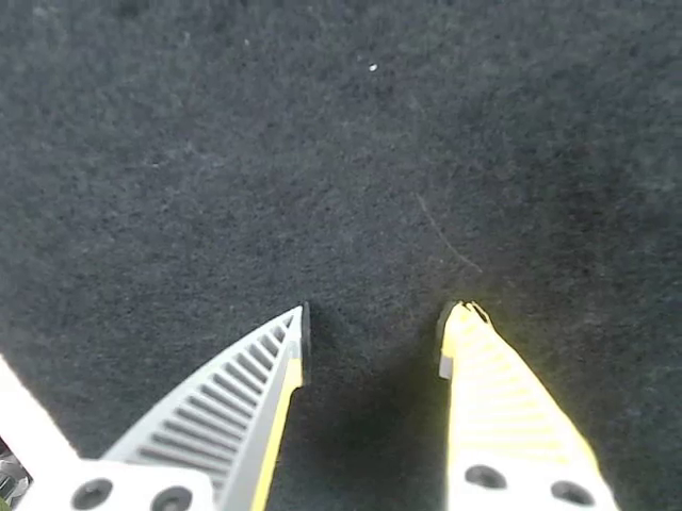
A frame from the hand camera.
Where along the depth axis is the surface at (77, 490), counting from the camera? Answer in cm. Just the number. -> 6.9
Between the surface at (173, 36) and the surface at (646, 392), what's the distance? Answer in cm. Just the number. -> 16.7
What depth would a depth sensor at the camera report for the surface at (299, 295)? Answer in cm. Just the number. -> 14.1
